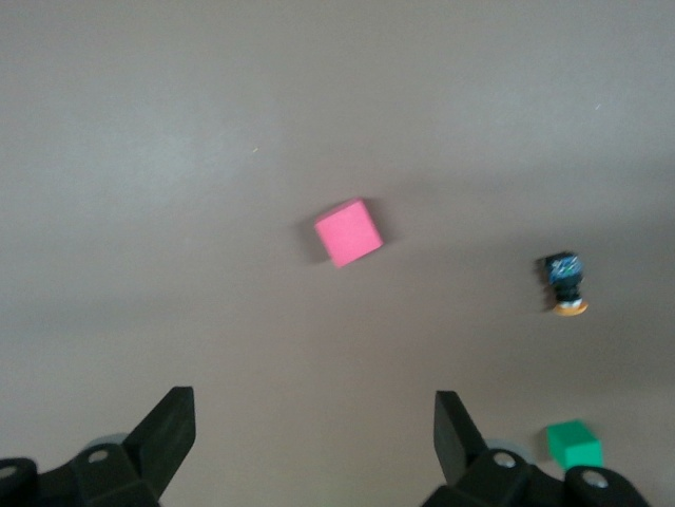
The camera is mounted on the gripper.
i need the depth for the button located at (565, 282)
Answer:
52.5 cm.
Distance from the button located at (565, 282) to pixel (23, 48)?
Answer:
72.1 cm.
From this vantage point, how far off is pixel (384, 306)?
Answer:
55.8 cm.
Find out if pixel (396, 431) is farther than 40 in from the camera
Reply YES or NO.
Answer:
NO.
